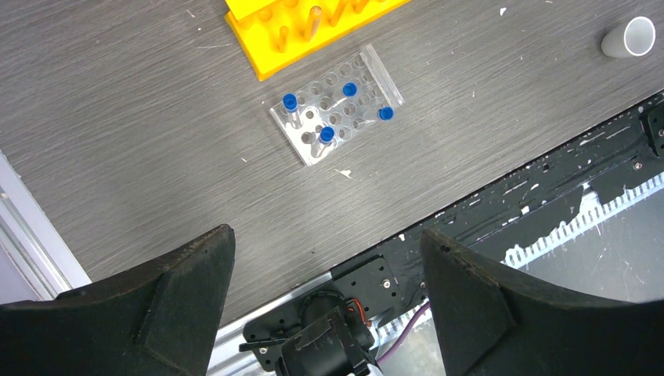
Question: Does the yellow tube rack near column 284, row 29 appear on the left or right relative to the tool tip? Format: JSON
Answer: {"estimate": "left"}

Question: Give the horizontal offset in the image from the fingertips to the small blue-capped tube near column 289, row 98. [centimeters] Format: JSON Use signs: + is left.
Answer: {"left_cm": 3.7}

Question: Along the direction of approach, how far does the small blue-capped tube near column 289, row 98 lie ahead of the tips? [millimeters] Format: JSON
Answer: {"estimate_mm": 184}

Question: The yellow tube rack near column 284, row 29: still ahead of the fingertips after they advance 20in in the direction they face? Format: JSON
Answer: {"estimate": false}

